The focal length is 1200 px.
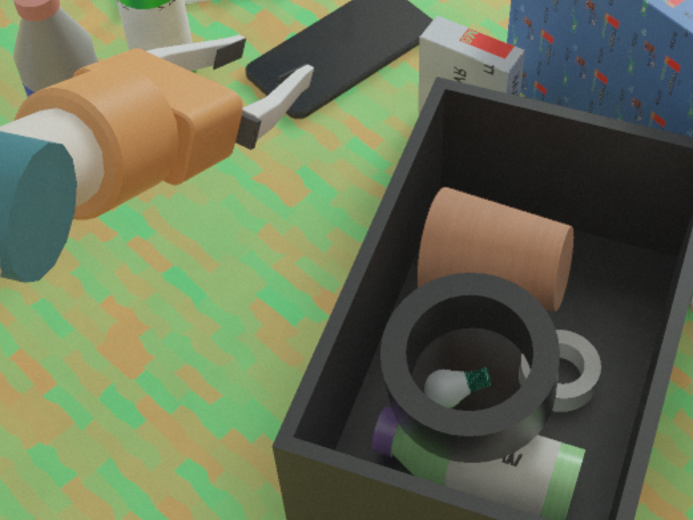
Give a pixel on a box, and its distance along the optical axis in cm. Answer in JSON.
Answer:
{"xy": [656, 39], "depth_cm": 81.6}

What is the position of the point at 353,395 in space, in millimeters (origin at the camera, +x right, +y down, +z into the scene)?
(5, 92, 812)

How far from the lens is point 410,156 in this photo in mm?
796

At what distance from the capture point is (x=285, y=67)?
1.002 metres

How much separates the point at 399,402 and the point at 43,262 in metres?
0.232

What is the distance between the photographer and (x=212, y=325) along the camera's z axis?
867 millimetres

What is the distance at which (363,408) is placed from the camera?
820mm

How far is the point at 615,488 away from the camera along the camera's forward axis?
0.780 meters

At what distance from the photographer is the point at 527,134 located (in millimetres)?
837

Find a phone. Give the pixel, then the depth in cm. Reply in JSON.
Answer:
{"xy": [343, 48], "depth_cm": 101.2}

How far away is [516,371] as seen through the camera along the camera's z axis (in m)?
0.833

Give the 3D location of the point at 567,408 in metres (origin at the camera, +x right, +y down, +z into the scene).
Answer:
(0.149, 0.100, 0.811)

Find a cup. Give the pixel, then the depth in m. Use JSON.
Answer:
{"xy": [495, 245], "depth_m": 0.756}

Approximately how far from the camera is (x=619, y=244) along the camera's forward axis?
892mm
